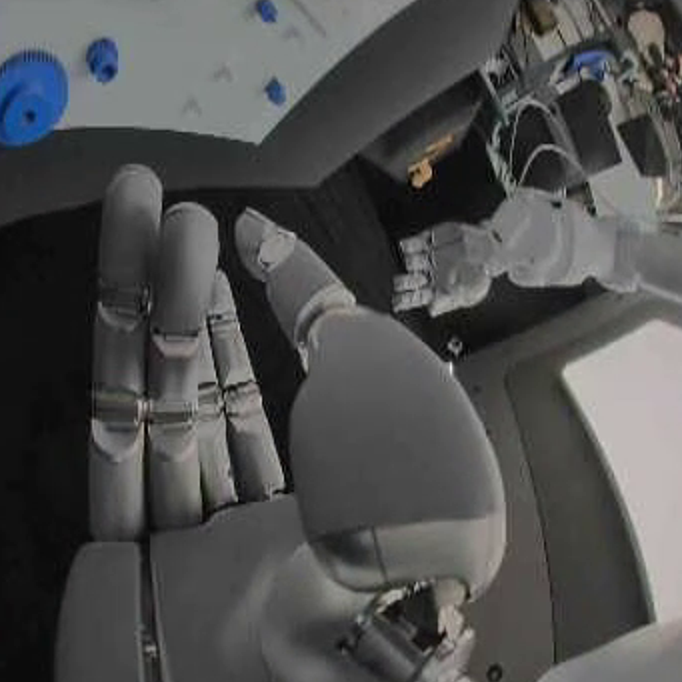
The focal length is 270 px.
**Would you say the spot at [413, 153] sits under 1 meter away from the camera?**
No.

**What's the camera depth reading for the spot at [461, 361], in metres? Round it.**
2.9

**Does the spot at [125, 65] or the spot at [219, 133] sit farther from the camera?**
spot at [219, 133]

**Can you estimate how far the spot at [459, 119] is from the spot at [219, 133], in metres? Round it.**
1.5

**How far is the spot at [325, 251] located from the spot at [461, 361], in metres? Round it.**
2.1

